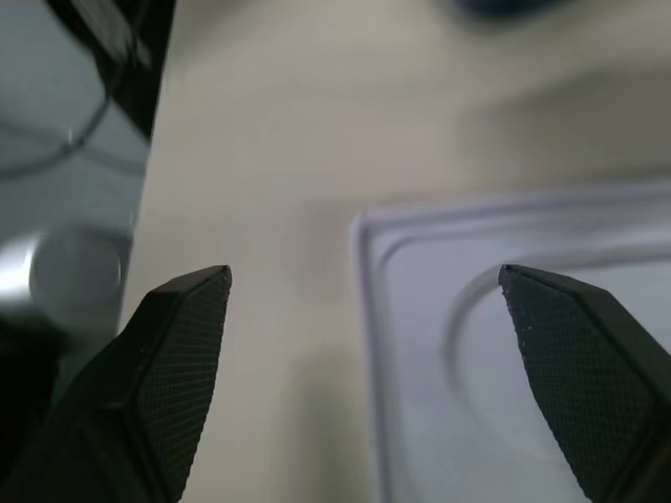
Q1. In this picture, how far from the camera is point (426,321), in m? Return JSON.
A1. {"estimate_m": 0.13}

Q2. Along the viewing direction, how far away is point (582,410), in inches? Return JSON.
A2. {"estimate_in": 3}

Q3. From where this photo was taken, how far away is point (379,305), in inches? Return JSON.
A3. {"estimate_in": 5}

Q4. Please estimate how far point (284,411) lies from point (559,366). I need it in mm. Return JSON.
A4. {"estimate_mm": 75}

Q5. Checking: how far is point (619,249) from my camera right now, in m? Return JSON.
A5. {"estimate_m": 0.13}

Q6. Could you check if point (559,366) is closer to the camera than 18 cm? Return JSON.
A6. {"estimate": true}

